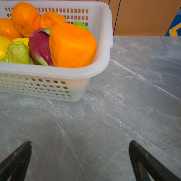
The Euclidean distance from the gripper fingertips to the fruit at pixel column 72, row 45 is 10.8 cm.
